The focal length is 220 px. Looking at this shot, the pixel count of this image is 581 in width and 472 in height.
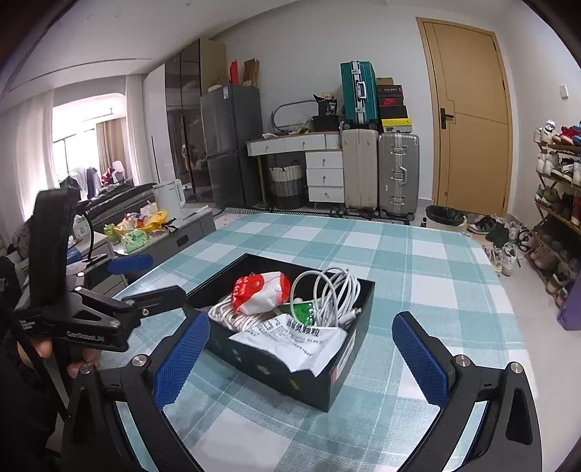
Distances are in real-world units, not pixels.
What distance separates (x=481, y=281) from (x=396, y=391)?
27.3 centimetres

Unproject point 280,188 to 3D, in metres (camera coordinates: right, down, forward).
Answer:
(-0.201, -0.621, 2.137)

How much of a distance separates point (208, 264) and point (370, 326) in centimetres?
33.5

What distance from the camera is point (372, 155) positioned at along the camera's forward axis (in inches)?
65.28

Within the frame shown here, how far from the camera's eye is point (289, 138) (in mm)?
1872

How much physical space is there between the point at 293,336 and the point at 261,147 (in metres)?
2.200

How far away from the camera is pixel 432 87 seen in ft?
4.733

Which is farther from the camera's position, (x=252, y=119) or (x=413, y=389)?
(x=252, y=119)

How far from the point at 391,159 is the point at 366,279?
159.7 centimetres

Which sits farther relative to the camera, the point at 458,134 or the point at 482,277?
the point at 458,134

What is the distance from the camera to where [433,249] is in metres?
0.413

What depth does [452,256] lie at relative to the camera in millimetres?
385

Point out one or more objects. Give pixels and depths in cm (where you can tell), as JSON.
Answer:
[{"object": "coiled white cable", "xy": [332, 291]}, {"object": "green packet", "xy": [303, 312], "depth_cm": 22.2}, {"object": "black box", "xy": [276, 367], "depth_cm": 16.1}, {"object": "white printed pouch", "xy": [298, 338], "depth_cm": 16.9}]

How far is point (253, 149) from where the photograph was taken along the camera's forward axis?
6.828 feet

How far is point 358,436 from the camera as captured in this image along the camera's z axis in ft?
0.453

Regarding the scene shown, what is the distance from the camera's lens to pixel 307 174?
1992 millimetres

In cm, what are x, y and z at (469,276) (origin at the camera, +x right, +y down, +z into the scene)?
(30.4, 4.5, 31.7)

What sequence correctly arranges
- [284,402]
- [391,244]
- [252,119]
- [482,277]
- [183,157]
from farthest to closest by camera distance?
1. [183,157]
2. [252,119]
3. [391,244]
4. [482,277]
5. [284,402]
